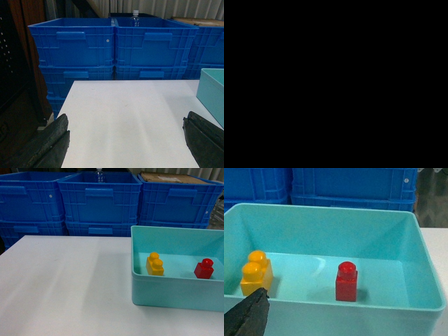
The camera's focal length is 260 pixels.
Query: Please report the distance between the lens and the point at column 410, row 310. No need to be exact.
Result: 24 cm
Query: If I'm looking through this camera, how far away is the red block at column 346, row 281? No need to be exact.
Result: 37 cm
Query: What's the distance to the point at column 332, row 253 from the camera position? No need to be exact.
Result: 49 cm
